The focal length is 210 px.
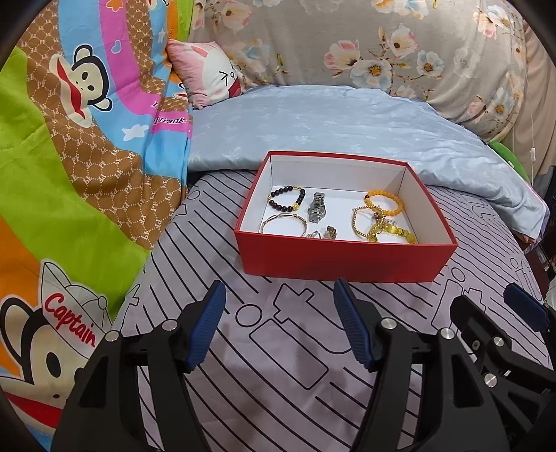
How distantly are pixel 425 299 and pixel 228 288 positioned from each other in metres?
0.220

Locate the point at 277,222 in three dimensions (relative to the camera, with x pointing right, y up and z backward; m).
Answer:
(-0.001, 0.005, -0.291)

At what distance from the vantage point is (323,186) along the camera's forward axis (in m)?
0.343

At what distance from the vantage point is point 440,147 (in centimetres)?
44.3

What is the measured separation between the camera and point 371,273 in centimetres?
20.2

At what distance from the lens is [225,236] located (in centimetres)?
27.1

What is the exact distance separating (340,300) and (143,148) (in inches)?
16.53

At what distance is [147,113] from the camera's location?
1.267 feet

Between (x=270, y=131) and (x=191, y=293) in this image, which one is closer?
(x=191, y=293)

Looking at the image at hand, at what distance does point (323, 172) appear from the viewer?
32.7cm

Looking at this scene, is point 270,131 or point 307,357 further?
point 270,131

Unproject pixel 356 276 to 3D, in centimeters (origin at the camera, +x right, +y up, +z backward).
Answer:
(8.1, -5.3, -20.8)

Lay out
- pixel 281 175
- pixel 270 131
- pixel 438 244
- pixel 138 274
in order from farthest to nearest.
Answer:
pixel 270 131, pixel 281 175, pixel 138 274, pixel 438 244

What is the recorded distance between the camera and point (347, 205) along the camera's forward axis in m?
0.313

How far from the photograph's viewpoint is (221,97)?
75.5 centimetres

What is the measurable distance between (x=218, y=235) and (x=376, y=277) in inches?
7.88

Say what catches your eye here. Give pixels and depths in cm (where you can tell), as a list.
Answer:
- red box (342, 259): 19.1 cm
- gold chain (358, 222)
- orange bead bracelet (384, 202)
- silver watch (317, 207): 30.0 cm
- thin gold bangle (282, 222)
- pink bunny pillow (208, 74): 66.2 cm

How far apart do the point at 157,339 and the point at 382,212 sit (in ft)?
1.012
